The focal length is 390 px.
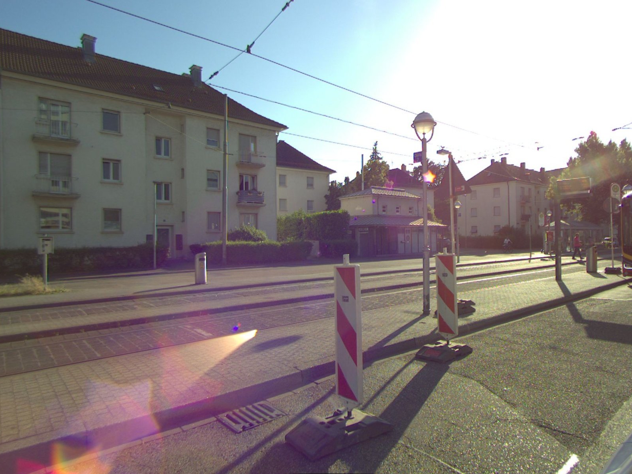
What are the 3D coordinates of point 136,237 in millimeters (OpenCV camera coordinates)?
(-11149, 34, 24994)

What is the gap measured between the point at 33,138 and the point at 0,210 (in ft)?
13.1

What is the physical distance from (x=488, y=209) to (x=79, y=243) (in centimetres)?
5740

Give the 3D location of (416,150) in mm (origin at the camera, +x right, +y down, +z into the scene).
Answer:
(2000, -1662, 7726)

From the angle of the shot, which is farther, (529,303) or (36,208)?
(36,208)

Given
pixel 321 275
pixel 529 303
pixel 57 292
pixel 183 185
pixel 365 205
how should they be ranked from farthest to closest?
pixel 365 205 → pixel 183 185 → pixel 321 275 → pixel 57 292 → pixel 529 303

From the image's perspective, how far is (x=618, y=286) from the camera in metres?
11.4

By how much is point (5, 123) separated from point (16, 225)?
17.0 feet

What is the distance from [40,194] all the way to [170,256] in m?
8.08

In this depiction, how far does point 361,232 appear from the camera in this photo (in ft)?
112

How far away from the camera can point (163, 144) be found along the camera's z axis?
26.8 meters

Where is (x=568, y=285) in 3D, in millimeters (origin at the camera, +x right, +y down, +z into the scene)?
(7114, 1320, 10763)

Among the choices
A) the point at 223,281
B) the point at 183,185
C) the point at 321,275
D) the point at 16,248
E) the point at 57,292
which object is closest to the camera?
the point at 57,292

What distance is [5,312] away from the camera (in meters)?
9.30

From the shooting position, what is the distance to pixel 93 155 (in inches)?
928

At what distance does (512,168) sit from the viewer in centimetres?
6346

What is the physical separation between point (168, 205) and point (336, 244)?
12.1m

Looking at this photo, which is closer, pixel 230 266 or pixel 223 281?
pixel 223 281

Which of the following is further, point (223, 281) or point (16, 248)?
point (16, 248)

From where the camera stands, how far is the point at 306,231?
34.2m

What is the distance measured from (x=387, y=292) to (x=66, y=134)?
21.3 meters

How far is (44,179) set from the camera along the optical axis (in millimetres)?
22001

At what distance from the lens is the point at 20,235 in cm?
2147
